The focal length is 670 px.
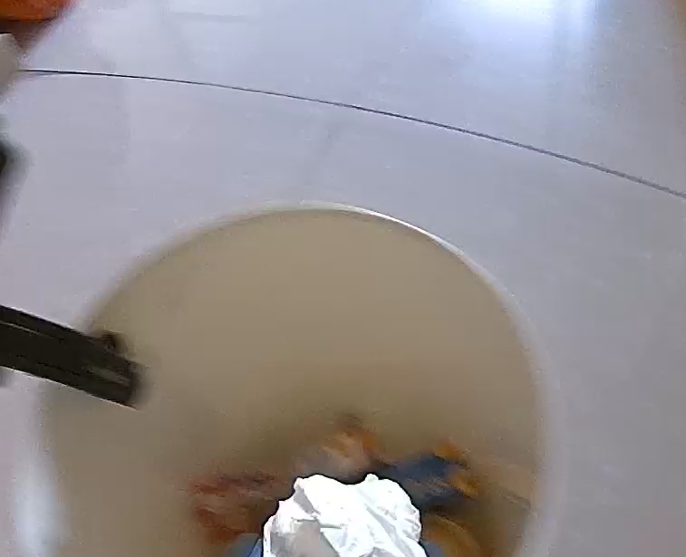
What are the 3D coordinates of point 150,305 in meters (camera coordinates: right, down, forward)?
(-0.096, 0.012, 0.333)

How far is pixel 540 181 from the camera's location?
1.952 feet

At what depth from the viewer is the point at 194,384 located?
38.3 centimetres

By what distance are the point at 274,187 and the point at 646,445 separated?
40.7cm

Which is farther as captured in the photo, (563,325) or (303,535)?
(563,325)

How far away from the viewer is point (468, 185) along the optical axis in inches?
23.96

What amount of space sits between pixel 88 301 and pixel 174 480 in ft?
1.001

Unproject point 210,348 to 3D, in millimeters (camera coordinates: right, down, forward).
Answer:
(-74, 38, 376)

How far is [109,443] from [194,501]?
96 mm

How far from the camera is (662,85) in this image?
633 mm

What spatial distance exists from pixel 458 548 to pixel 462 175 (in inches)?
13.71

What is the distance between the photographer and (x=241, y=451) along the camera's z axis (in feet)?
1.411

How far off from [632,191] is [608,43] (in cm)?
21.5

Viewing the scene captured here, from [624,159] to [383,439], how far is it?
35.2cm

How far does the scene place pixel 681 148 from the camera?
586mm

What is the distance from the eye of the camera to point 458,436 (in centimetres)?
40.7

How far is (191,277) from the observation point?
0.338 metres

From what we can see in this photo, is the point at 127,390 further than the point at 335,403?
No

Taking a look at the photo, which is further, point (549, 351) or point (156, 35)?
point (156, 35)

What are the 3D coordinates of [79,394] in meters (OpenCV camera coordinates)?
(-0.128, 0.053, 0.310)

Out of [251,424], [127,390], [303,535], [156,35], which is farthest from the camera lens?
[156,35]

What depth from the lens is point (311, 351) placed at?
408 mm

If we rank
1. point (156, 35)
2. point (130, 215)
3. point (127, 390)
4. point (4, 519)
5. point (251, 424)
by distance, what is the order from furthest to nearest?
point (156, 35) → point (130, 215) → point (4, 519) → point (251, 424) → point (127, 390)
